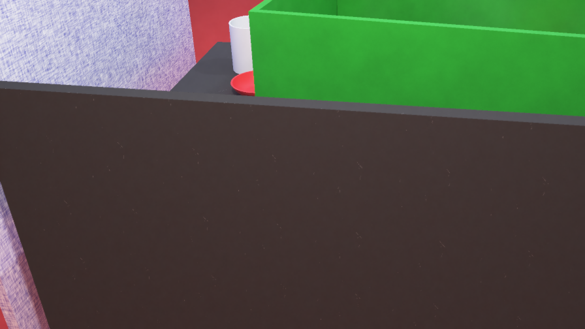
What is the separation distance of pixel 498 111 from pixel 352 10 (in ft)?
2.33

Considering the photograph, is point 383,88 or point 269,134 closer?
point 269,134

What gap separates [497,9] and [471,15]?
0.158 ft

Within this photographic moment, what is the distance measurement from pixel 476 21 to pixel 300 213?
67.5 centimetres

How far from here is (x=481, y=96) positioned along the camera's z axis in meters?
0.84

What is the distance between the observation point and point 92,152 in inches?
28.23

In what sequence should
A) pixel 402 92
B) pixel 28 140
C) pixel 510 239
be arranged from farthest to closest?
1. pixel 402 92
2. pixel 28 140
3. pixel 510 239

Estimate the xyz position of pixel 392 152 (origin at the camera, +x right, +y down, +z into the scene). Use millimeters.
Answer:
(102, -12, 626)

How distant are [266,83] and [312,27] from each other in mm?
123

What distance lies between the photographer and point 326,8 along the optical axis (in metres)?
1.20

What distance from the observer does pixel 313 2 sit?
1121mm

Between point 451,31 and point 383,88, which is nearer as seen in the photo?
point 451,31

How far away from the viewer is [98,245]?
31.26 inches

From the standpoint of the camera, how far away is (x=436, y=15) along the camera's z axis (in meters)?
1.20

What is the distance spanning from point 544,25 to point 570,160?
0.63 metres

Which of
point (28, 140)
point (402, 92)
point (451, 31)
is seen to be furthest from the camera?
point (402, 92)

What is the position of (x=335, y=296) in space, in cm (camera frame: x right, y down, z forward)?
(5.2, 16.0, 74.4)

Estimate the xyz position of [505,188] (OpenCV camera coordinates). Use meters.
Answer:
(0.214, 0.025, 0.617)

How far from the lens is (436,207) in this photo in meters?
0.65

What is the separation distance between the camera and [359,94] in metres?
0.91

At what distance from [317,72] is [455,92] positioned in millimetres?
201

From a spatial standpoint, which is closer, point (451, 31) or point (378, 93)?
point (451, 31)

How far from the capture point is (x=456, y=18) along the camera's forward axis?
1185 millimetres
